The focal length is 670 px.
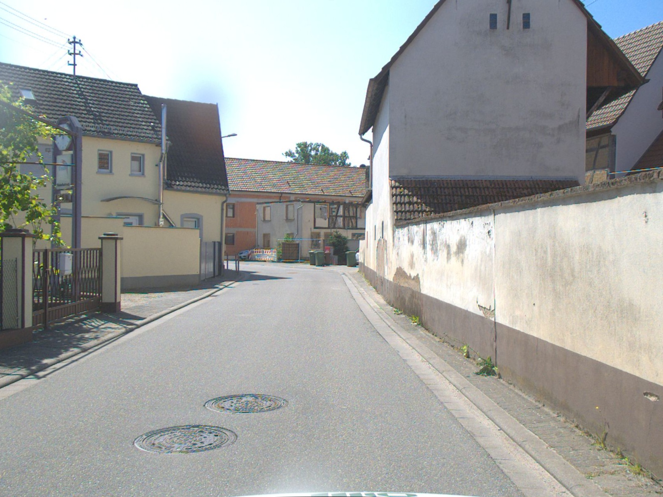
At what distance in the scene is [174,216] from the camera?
31.2 m

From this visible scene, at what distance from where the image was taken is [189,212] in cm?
3170

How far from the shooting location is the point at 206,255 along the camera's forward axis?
28.6 m

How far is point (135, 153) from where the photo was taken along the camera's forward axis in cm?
2998

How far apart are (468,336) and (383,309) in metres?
6.90

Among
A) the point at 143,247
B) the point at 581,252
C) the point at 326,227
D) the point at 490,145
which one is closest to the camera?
the point at 581,252

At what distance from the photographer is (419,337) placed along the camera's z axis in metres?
11.3

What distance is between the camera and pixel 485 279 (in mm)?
8462

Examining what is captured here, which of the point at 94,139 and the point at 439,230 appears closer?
the point at 439,230

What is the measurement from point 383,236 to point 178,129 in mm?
17865

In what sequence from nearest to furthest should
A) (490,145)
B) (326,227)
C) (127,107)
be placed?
(490,145) → (127,107) → (326,227)

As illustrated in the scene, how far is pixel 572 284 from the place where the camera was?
5749 millimetres

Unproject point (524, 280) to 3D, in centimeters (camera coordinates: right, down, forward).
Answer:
(199, 32, 690)

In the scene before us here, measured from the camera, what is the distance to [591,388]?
5.37 m

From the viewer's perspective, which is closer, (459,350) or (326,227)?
(459,350)

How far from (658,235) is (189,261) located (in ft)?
73.8

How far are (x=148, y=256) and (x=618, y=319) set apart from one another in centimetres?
2073

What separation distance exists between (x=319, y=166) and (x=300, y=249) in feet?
78.1

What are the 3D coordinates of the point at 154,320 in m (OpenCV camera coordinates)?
(-3.85, 1.49, 14.52)

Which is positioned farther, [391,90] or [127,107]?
[127,107]

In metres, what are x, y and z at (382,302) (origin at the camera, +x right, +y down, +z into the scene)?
(1.34, 1.37, 17.67)

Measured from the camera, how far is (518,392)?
6887 millimetres

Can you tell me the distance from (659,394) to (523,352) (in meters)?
2.72
